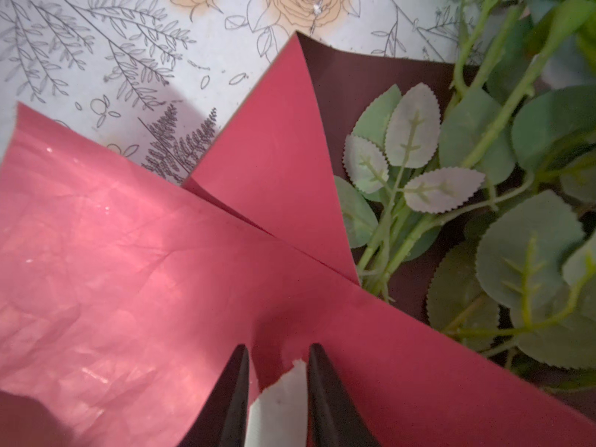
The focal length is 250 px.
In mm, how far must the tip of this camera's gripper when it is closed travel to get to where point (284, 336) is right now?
9

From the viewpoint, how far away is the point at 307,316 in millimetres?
102

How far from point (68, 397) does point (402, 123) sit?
17.7cm

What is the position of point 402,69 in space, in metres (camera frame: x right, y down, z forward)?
(0.052, -0.073, 0.130)

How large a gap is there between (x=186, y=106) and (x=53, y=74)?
5.9 cm

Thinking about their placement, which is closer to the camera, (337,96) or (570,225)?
(570,225)

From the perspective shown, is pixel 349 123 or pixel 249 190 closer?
pixel 249 190

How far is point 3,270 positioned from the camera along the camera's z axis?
0.244 ft

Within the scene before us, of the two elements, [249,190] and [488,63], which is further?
[488,63]

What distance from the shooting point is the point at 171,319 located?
94mm

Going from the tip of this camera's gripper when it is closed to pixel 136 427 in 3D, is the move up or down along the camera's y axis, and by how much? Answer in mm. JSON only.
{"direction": "down", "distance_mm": 28}

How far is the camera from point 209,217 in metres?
0.088

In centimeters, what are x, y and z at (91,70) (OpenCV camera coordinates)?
(-9.3, -6.4, 10.4)

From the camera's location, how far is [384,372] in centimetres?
9.0

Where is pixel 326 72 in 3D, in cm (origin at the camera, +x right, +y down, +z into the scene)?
(1.4, -6.9, 12.3)

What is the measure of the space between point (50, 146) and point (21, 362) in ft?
0.246

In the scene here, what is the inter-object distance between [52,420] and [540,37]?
25.0cm

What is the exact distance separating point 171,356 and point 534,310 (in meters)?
0.144

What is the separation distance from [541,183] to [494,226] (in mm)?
26

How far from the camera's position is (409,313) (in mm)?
138

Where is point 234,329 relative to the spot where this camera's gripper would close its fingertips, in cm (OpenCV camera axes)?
(-1.7, -0.9, 0.3)

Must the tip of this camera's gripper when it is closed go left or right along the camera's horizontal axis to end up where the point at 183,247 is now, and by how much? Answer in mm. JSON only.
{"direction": "left", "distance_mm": 33}

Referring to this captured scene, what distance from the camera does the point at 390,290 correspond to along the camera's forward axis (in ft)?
0.444

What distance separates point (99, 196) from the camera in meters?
0.077

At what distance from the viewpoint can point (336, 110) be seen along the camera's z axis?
12.5 cm
